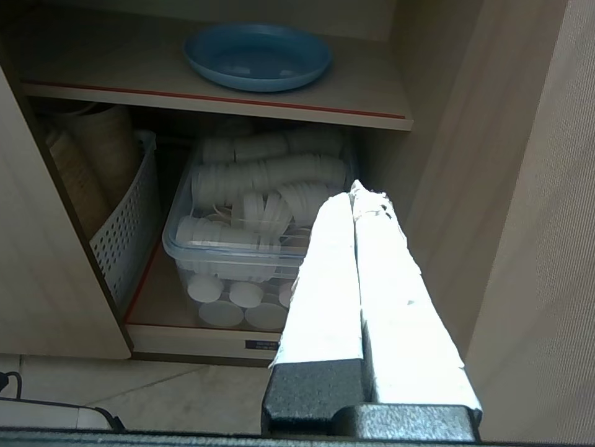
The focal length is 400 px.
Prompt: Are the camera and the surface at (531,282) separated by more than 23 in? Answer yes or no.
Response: No.

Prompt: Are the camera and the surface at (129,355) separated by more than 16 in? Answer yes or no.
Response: Yes.

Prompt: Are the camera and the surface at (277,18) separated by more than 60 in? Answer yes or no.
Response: No.

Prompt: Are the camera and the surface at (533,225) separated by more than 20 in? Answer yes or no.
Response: No.

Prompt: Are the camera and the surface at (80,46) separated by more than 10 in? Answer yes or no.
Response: Yes.

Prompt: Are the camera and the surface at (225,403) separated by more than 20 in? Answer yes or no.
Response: Yes.

